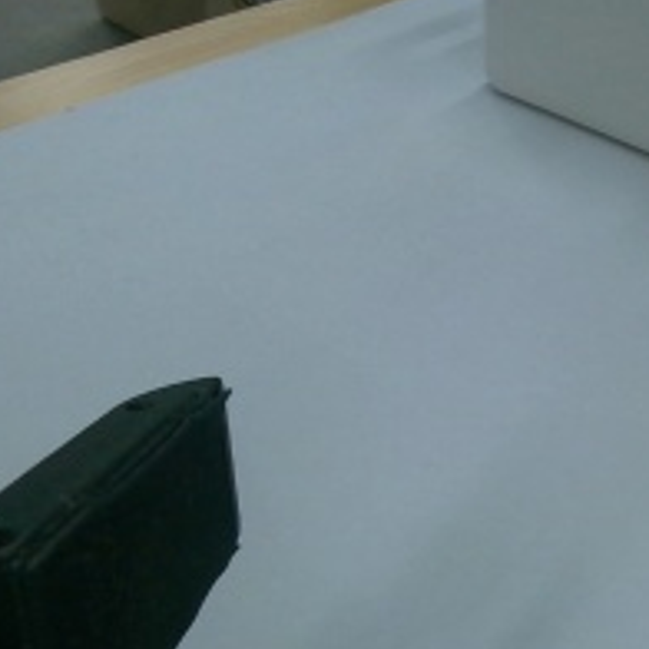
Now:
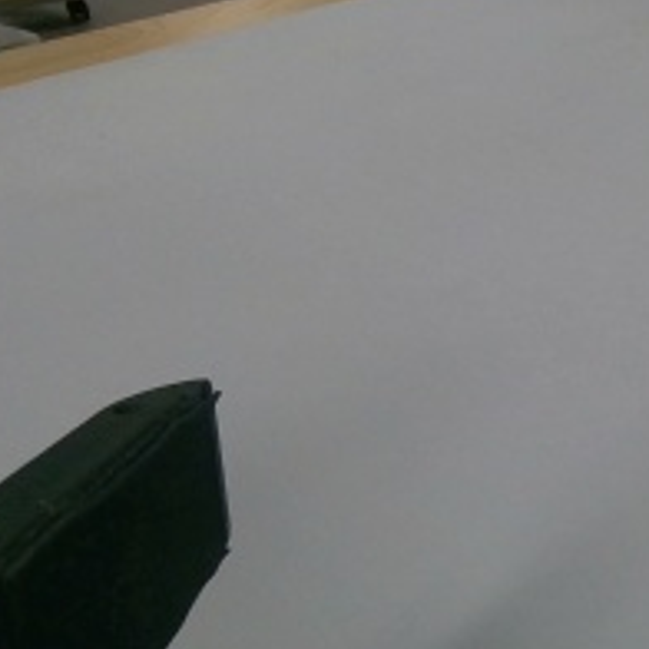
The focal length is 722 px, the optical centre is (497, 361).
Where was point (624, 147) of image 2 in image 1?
[331, 305]
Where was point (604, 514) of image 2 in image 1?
out of view
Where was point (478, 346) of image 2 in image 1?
hidden
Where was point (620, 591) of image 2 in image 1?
out of view
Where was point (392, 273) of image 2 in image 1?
hidden
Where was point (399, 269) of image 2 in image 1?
hidden
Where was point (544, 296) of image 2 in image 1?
hidden
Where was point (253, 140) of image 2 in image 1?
out of view
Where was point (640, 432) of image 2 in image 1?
out of view
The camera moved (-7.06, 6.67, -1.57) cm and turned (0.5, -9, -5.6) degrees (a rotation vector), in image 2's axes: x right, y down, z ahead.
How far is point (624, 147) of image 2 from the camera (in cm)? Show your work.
In image 1: (331, 305)
Lens distortion: small
With the camera's turn undone = (331, 305) rotated by (-0.5, 9, 5.6) degrees = (453, 302)
Shift in x = 453 - 624 = -171 px
Pixels from centre = 453 - 497 = -44 px
Depth = (focal length * move right - pixels from centre * move ahead) / shift = (722 * (-7.06) - (-44) * (-1.57)) / (-171) = (-5097.32 - 69.08) / (-171) = -5166.4 / (-171) = 30.2 cm
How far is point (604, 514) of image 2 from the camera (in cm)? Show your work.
In image 1: out of view, so can't triangulate
Depth ≈ 17.5 cm
